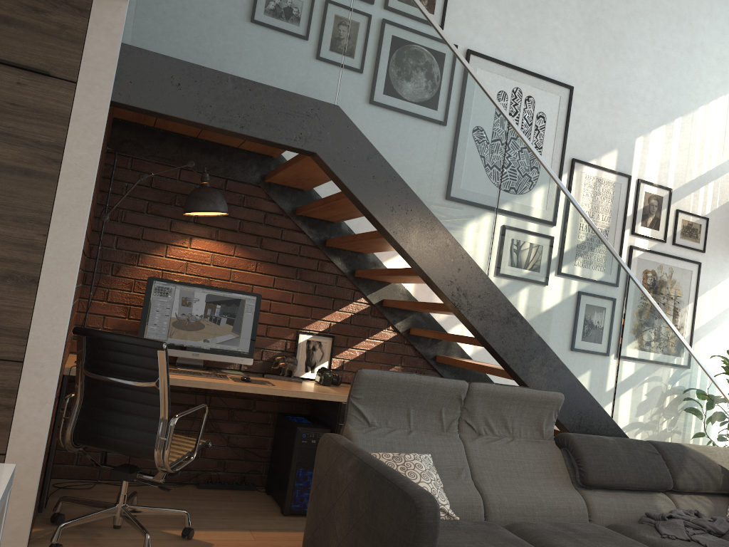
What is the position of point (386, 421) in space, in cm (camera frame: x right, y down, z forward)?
(11, 74, 317)

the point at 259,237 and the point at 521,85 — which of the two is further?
the point at 521,85

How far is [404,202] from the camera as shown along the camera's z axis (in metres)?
3.34

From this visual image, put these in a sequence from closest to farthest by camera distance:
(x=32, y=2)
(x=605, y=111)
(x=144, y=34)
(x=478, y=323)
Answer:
(x=32, y=2)
(x=144, y=34)
(x=478, y=323)
(x=605, y=111)

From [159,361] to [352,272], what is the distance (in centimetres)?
192

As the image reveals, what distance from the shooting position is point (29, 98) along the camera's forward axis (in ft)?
8.27

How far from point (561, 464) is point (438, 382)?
872 millimetres

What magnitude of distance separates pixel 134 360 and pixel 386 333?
7.00ft

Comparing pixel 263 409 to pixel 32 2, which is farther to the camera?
pixel 263 409

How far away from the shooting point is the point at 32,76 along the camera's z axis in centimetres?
253

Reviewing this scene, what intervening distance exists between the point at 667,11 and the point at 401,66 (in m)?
3.69

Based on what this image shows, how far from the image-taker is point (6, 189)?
98.0 inches

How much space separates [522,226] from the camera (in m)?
3.69

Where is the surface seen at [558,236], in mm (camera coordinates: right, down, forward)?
(1166, -225, 3794)

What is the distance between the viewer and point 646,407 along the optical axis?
4.06 metres

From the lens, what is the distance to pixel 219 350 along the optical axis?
3.97m

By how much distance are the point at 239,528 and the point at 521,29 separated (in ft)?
13.9

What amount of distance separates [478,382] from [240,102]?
6.12 ft

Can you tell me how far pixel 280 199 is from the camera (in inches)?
170

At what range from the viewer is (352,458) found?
2.70 m

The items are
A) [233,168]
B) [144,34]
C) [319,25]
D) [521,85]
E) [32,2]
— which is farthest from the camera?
[521,85]

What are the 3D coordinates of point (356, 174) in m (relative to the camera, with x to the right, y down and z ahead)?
(-0.04, -0.51, 3.24)

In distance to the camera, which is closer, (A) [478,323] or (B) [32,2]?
(B) [32,2]
